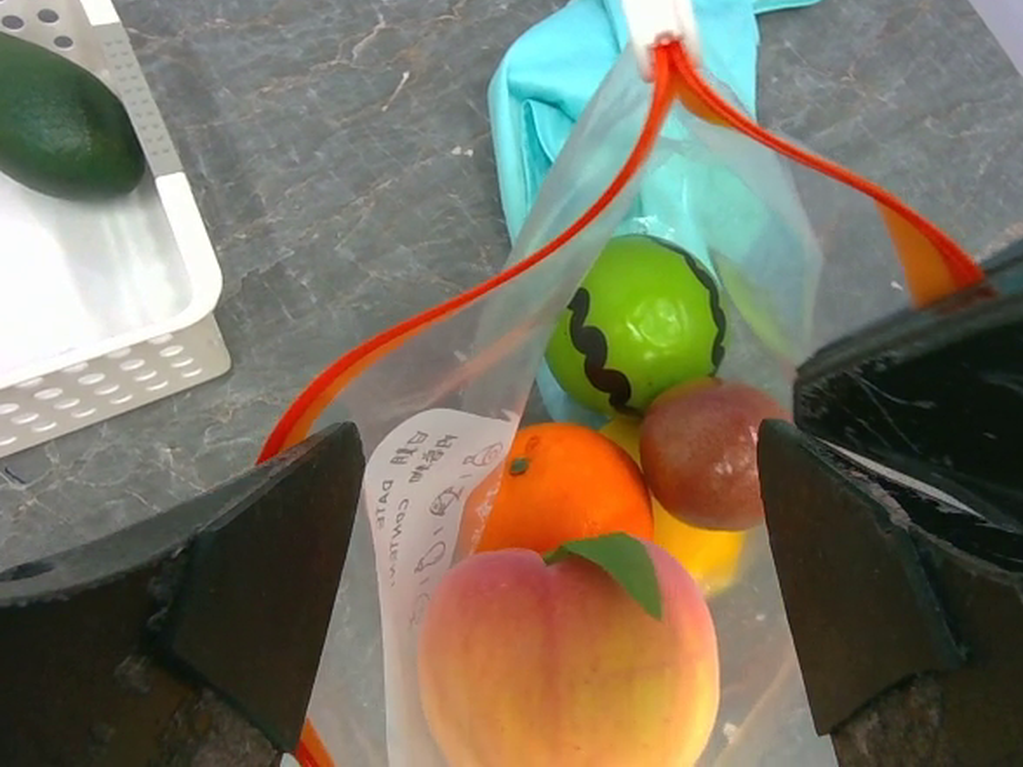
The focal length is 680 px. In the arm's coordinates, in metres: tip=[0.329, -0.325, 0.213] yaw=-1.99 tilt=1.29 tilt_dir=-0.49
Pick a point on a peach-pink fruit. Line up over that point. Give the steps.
Peach-pink fruit: pixel (547, 670)
Spot straight below the gripper: (495, 510)
Error right in the picture: about 0.004 m
Error up in the picture: about -0.048 m
Picture right, in the arm's axes = (cos(yaw), sin(yaw)) = (cos(-1.99), sin(-1.99)) = (-0.407, -0.913)
Picture up, in the arm's axes = (-sin(yaw), cos(yaw)) = (0.913, -0.407)
Move = error right * picture right + error up * picture up = 0.004 * (-0.407, -0.913) + (-0.048) * (0.913, -0.407) = (-0.045, 0.016) m
Target = tip + move = (0.329, -0.325) + (-0.045, 0.016) = (0.284, -0.309) m
Distance to move = sqrt((-0.045)^2 + 0.016^2) = 0.048 m
Lined up already (within 0.02 m)? 0.048 >= 0.02, so no
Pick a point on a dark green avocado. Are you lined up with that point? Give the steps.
Dark green avocado: pixel (66, 133)
Spot straight below the gripper: (495, 510)
Error right in the picture: about -0.188 m
Error up in the picture: about 0.162 m
Picture right, in the arm's axes = (cos(yaw), sin(yaw)) = (cos(-1.99), sin(-1.99)) = (-0.407, -0.913)
Picture up, in the arm's axes = (-sin(yaw), cos(yaw)) = (0.913, -0.407)
Move = error right * picture right + error up * picture up = -0.188 * (-0.407, -0.913) + 0.162 * (0.913, -0.407) = (0.224, 0.106) m
Target = tip + move = (0.329, -0.325) + (0.224, 0.106) = (0.553, -0.219) m
Distance to move = sqrt(0.224^2 + 0.106^2) = 0.248 m
Lined up (within 0.02 m)? 0.248 >= 0.02, so no
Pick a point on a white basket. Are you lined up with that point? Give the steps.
White basket: pixel (110, 287)
Spot straight below the gripper: (495, 510)
Error right in the picture: about -0.178 m
Error up in the picture: about 0.114 m
Picture right, in the arm's axes = (cos(yaw), sin(yaw)) = (cos(-1.99), sin(-1.99)) = (-0.407, -0.913)
Picture up, in the arm's axes = (-sin(yaw), cos(yaw)) = (0.913, -0.407)
Move = error right * picture right + error up * picture up = -0.178 * (-0.407, -0.913) + 0.114 * (0.913, -0.407) = (0.177, 0.116) m
Target = tip + move = (0.329, -0.325) + (0.177, 0.116) = (0.506, -0.209) m
Distance to move = sqrt(0.177^2 + 0.116^2) = 0.212 m
Lined up (within 0.02 m)? 0.212 >= 0.02, so no
